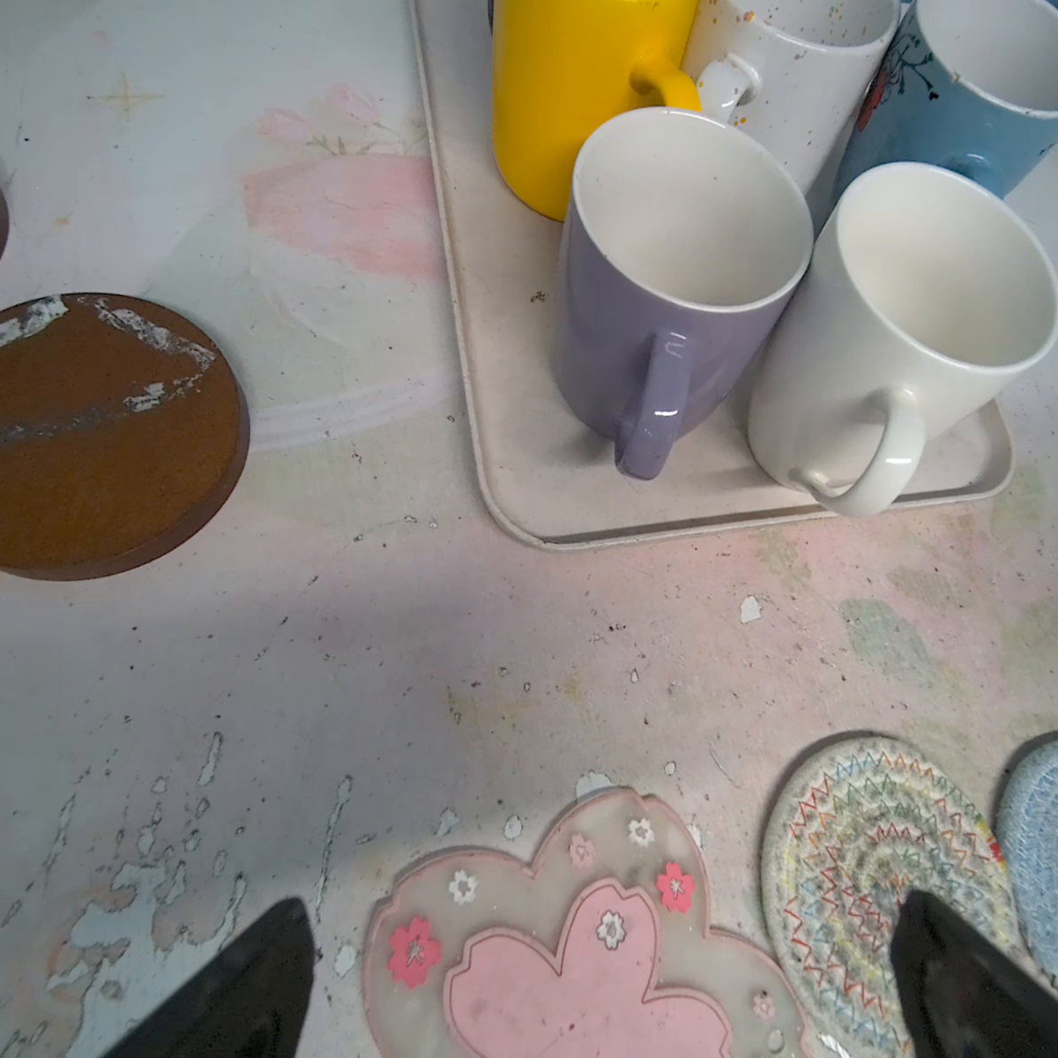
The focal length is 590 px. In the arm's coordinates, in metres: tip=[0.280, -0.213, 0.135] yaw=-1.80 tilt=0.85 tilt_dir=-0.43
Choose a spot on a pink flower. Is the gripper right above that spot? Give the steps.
Pink flower: pixel (413, 945)
Going straight down, the gripper lands at: (517, 864)
Error right in the image ~ -0.033 m
Error up in the image ~ -0.022 m
Image right, in the arm's axes = (cos(yaw), sin(yaw)) = (cos(-1.80), sin(-1.80)) = (-0.227, -0.974)
Image up, in the arm's axes = (-sin(yaw), cos(yaw)) = (0.974, -0.227)
Move = error right * image right + error up * image up = -0.033 * (-0.227, -0.974) + (-0.022) * (0.974, -0.227) = (-0.014, 0.037) m
Target = tip + move = (0.280, -0.213) + (-0.014, 0.037) = (0.266, -0.176) m
Length of the move = sqrt((-0.014)**2 + 0.037**2) = 0.040 m
Lined up (within 0.02 m)? 0.040 >= 0.02, so no
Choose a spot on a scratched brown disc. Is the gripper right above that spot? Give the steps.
Scratched brown disc: pixel (72, 416)
Going straight down, the gripper lands at: (517, 864)
Error right in the image ~ -0.171 m
Error up in the image ~ 0.147 m
Image right, in the arm's axes = (cos(yaw), sin(yaw)) = (cos(-1.80), sin(-1.80)) = (-0.227, -0.974)
Image up, in the arm's axes = (-sin(yaw), cos(yaw)) = (0.974, -0.227)
Move = error right * image right + error up * image up = -0.171 * (-0.227, -0.974) + 0.147 * (0.974, -0.227) = (0.182, 0.133) m
Target = tip + move = (0.280, -0.213) + (0.182, 0.133) = (0.462, -0.080) m
Length of the move = sqrt(0.182**2 + 0.133**2) = 0.225 m
Lined up (within 0.02 m)? 0.225 >= 0.02, so no
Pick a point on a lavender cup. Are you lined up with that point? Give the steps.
Lavender cup: pixel (713, 233)
Going straight down, the gripper lands at: (517, 864)
Error right in the image ~ 0.065 m
Error up in the image ~ 0.220 m
Image right, in the arm's axes = (cos(yaw), sin(yaw)) = (cos(-1.80), sin(-1.80)) = (-0.227, -0.974)
Image up, in the arm's axes = (-sin(yaw), cos(yaw)) = (0.974, -0.227)
Move = error right * image right + error up * image up = 0.065 * (-0.227, -0.974) + 0.220 * (0.974, -0.227) = (0.200, -0.113) m
Target = tip + move = (0.280, -0.213) + (0.200, -0.113) = (0.480, -0.326) m
Length of the move = sqrt(0.200**2 + (-0.113)**2) = 0.230 m
Lined up (within 0.02 m)? 0.230 >= 0.02, so no
